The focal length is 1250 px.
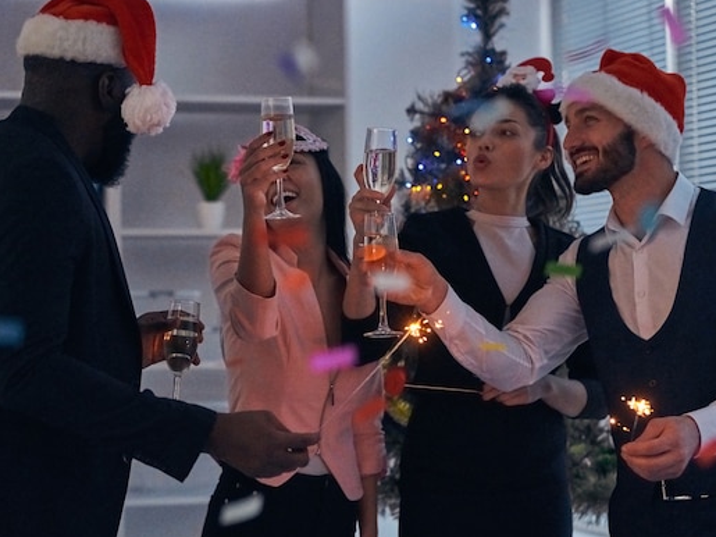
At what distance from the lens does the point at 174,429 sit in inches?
80.1

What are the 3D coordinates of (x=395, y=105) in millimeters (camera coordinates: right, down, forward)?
(151, -657, 5037)

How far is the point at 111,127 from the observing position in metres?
2.21

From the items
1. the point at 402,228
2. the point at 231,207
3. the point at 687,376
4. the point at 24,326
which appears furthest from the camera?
the point at 231,207

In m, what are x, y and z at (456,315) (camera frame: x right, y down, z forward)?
(0.21, 0.10, 2.61)

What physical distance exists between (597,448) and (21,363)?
2817 millimetres

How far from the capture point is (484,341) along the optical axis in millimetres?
2641

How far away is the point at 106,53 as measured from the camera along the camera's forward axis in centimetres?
218

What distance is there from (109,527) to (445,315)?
0.84 meters

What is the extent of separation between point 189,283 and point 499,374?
7.21 ft

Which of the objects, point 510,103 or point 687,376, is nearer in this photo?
point 687,376

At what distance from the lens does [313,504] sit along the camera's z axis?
262 centimetres

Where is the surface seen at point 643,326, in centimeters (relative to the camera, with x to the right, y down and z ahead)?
(57, 11, 248)

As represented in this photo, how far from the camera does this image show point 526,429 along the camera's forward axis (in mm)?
2795

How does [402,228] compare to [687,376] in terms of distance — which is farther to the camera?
[402,228]

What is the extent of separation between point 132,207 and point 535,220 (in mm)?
1998

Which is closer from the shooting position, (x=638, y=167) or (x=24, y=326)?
(x=24, y=326)

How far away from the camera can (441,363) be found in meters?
2.83

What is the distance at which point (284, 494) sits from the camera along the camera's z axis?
2.60 meters

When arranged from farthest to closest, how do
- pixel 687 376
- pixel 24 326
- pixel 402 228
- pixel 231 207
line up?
pixel 231 207 → pixel 402 228 → pixel 687 376 → pixel 24 326

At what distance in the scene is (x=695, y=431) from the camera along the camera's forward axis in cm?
220

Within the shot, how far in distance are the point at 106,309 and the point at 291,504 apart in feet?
2.37

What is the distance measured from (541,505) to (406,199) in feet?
5.62
